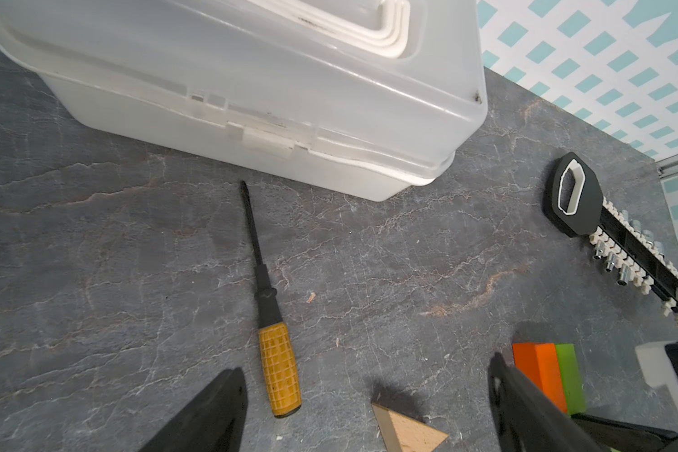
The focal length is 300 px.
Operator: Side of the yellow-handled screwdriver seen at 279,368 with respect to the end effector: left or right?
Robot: Left.
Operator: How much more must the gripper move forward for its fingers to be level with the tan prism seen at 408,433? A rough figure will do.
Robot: 7 cm.
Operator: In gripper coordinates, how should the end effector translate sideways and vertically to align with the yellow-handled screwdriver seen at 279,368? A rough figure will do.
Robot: 6 cm to the left; 9 cm down.
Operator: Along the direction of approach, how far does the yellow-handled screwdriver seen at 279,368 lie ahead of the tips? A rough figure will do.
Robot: 8 cm.
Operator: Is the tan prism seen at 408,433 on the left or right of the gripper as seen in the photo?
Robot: Right.
